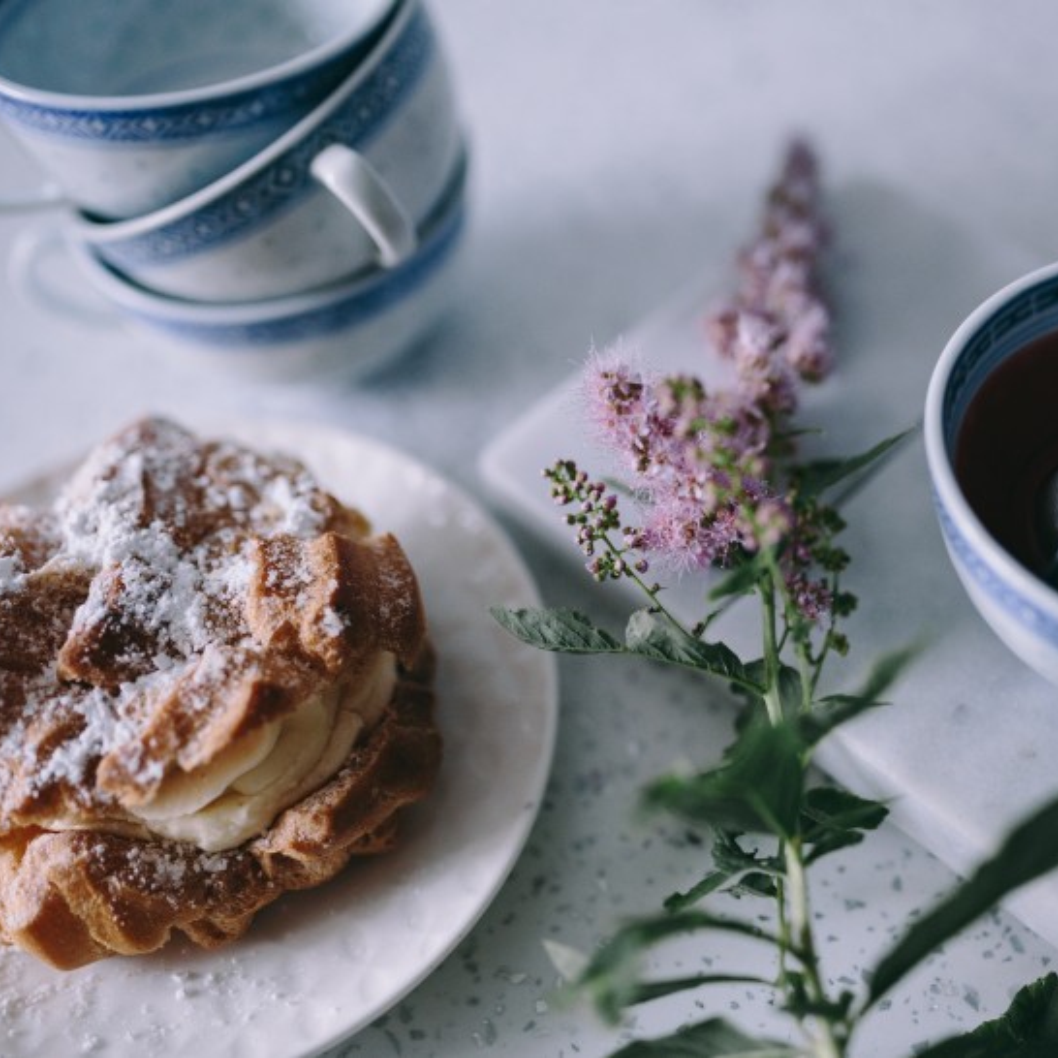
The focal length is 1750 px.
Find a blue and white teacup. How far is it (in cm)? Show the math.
Pixel: (272, 322)
Opposite edges: (28, 295), (450, 303)
Apparent size = √((450 − 28)² + (303 − 295)²) = 422 px
Physical size ≈ 10.1 cm
Depth = focal length × physical size / apparent size = 1750 × 10.1 / 422 = 41.9 cm
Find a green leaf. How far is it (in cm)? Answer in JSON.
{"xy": [1024, 855], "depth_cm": 28.3}
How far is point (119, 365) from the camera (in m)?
0.471
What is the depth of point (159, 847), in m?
0.337
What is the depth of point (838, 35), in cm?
52.3
